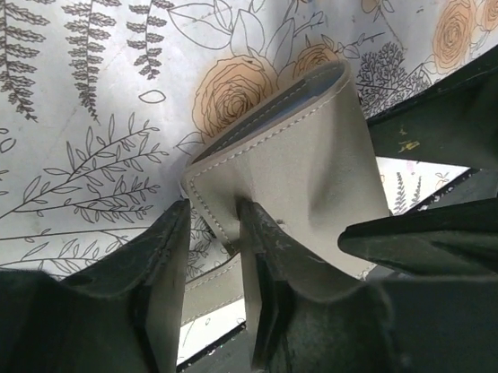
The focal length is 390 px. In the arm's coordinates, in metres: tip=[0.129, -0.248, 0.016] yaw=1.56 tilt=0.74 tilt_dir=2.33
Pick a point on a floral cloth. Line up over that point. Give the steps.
Floral cloth: at (52, 63)
Going straight down, the gripper lands at: (215, 210)
Error right in the image ≈ -0.050 m
Error up in the image ≈ 0.057 m
Image right, in the arm's axes = (cos(yaw), sin(yaw)) = (cos(1.56), sin(1.56)) = (0.011, 1.000)
Image up, in the arm's axes = (-sin(yaw), cos(yaw)) = (-1.000, 0.011)
Move = error right × image right + error up × image up = -0.050 × (0.011, 1.000) + 0.057 × (-1.000, 0.011) = (-0.058, -0.049) m
New position = tip + move = (0.129, -0.248) + (-0.058, -0.049) = (0.071, -0.297) m
Length of the move = √((-0.058)² + (-0.049)²) = 0.076 m
Lined up before moving (within 0.02 m)? 0.076 ≥ 0.02, so no
